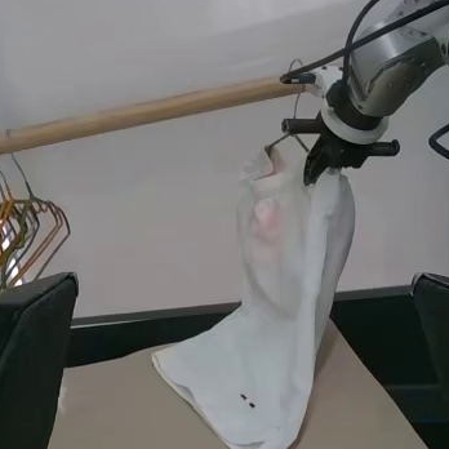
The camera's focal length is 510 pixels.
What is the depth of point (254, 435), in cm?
47.6
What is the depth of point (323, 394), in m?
0.518
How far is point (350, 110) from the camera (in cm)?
46.3
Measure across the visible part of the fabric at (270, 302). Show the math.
Real size: about 29.0 cm
Endpoints: (210, 425), (335, 172)
Apparent size = sqrt((335 - 210)^2 + (425 - 172)^2) = 282 px
